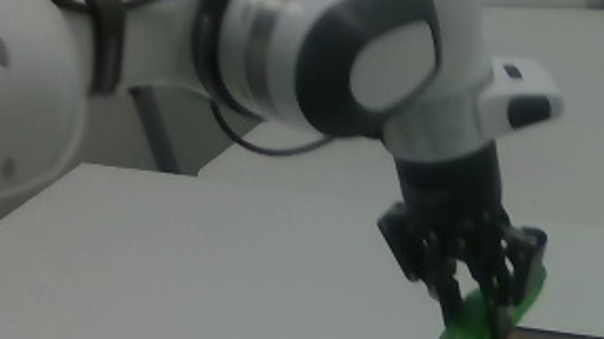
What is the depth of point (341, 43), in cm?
74.9
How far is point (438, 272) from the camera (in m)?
0.977
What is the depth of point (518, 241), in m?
0.928
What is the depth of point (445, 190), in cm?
89.5
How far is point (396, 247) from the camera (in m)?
0.987
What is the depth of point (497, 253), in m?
0.970
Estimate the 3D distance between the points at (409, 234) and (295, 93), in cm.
25.2
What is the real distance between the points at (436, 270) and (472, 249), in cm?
4.6
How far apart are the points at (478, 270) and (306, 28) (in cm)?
26.5
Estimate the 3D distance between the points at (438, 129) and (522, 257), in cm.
12.2
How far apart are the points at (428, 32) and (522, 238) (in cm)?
19.4
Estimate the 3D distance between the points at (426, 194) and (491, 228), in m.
0.057
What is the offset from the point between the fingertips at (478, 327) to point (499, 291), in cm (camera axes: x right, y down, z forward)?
1.7, -2.9, -4.9
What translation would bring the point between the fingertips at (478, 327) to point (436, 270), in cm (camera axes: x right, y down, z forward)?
-3.1, -4.5, -4.1
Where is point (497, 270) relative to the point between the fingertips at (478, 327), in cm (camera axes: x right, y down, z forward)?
1.5, -4.5, -5.1
